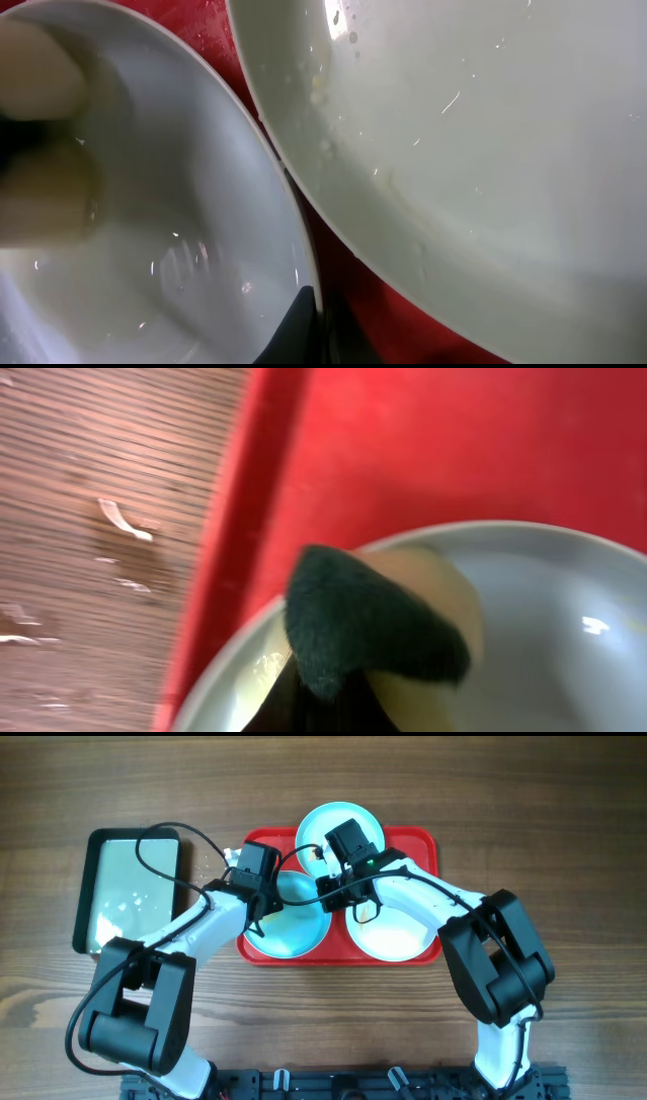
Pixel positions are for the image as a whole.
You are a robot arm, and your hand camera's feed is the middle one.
The distance between the lens and the wooden table at (91,519) is 104 mm.
The estimated distance from the spot at (350,420) to the wooden table at (91,519) is 89 mm.
The spot at (44,384) lies at a distance from the spot at (193,449) of about 50 mm.
The scene depth at the spot at (193,449) is 106 mm.
In camera coordinates, the spot at (362,533) has a depth of 107 mm.
In camera coordinates, the spot at (124,454) has a depth of 104 mm.
Looking through the camera, the spot at (44,384) is about 102 mm away.
